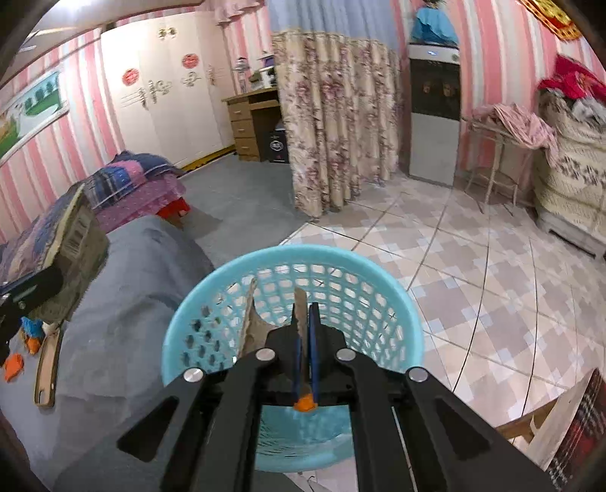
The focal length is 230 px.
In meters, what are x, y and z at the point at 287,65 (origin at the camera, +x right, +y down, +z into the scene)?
(-0.068, -0.750, 0.737)

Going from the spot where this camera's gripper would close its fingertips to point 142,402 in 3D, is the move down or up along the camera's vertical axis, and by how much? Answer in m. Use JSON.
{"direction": "down", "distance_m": 0.116}

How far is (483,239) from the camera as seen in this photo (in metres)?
0.956

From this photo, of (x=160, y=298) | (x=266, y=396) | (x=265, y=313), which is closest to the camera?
(x=266, y=396)

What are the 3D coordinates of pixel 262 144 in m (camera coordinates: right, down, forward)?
(-0.416, -1.040, 2.156)

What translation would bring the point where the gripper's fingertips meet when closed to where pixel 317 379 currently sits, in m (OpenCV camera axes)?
(0.004, 0.008, -0.059)

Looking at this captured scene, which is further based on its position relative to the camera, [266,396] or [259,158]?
[259,158]

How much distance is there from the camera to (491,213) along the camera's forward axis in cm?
111.5

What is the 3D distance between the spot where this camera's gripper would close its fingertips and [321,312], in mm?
223

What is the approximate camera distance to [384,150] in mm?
1308

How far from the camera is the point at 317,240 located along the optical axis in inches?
44.50

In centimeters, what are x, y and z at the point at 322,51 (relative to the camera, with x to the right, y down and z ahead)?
(8.3, -85.7, 74.2)

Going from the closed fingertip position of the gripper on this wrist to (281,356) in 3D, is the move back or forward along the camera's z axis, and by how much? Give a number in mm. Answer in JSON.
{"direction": "back", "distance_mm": 46}

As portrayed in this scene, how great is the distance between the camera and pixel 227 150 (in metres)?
2.807

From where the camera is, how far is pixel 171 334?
0.206 metres

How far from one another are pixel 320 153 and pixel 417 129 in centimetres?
84.9

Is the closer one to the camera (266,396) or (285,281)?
(266,396)

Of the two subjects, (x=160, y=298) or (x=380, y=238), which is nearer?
(x=160, y=298)

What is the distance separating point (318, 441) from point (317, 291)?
0.831ft

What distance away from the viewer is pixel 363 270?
0.838ft

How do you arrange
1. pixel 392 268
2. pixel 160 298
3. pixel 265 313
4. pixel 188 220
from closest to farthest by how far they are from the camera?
pixel 160 298
pixel 265 313
pixel 392 268
pixel 188 220

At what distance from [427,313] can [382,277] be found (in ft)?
2.094

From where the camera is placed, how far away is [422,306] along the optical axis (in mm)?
751

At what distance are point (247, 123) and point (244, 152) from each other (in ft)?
1.204

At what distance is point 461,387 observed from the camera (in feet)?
1.613

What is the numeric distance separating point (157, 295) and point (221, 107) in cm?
301.7

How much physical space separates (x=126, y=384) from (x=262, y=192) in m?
1.590
